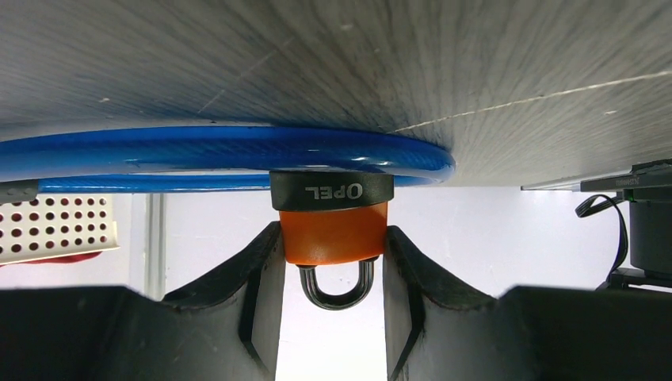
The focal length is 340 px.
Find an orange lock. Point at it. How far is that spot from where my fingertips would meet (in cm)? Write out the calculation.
Where the fingertips would meet: at (330, 233), depth ≈ 14.9 cm
Orange lock: at (334, 237), depth ≈ 12.1 cm
Forward = object depth − fingertip depth = 12.1 − 14.9 = -2.8 cm
Right of the fingertips ≈ 0.2 cm
Down from the fingertips ≈ -0.2 cm
Total distance = √(forward² + right² + down²) = √((-2.8)² + 0.2² + (-0.2)²) = 2.8 cm
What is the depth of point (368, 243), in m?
0.124
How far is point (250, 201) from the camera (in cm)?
70.5
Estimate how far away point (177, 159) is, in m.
0.089
